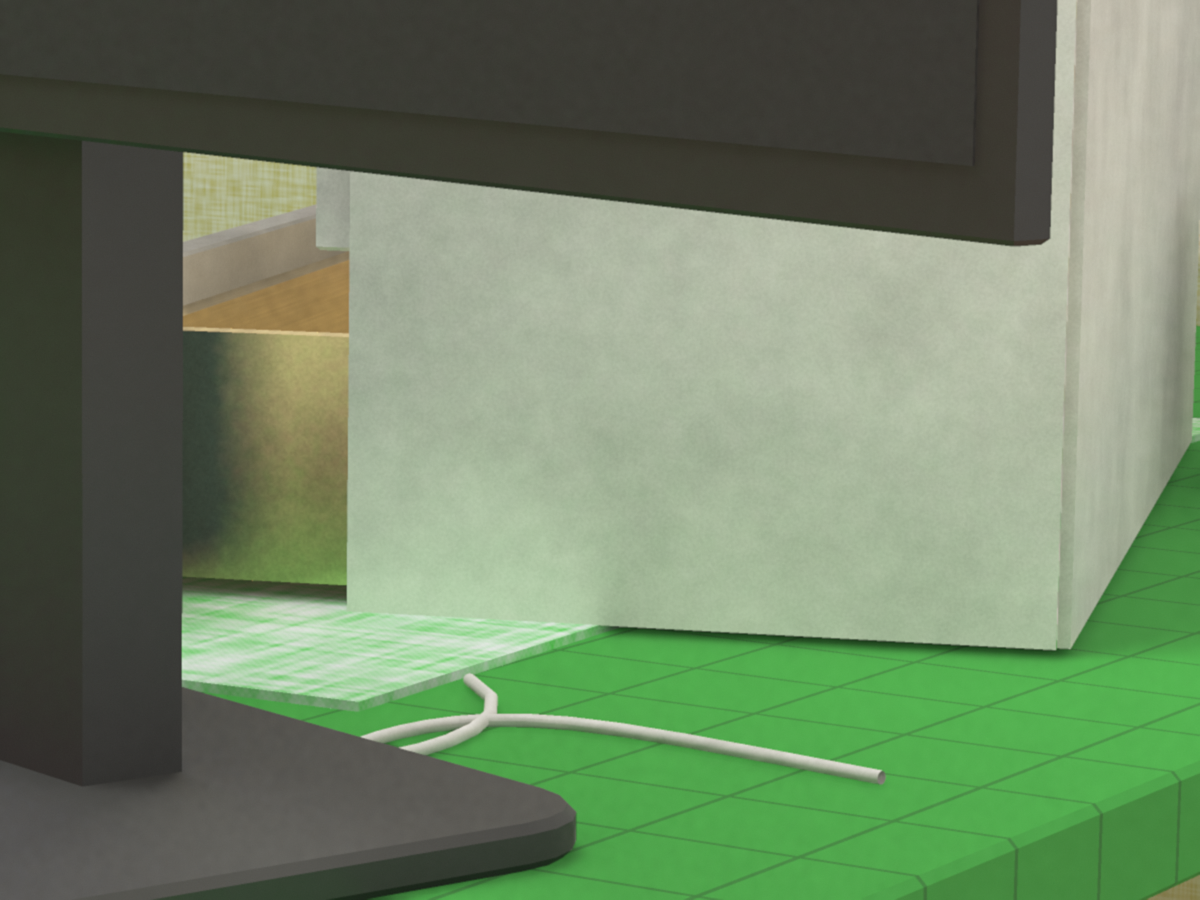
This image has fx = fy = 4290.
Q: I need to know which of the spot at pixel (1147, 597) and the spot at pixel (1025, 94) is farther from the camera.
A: The spot at pixel (1147, 597)
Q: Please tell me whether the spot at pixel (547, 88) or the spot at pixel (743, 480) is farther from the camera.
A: The spot at pixel (743, 480)
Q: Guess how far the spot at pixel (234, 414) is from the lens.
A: 116.0 cm
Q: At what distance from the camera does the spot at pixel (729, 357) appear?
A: 111.9 cm
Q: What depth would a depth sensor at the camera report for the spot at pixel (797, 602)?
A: 112.4 cm
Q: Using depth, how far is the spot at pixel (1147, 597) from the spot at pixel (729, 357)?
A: 16.2 cm
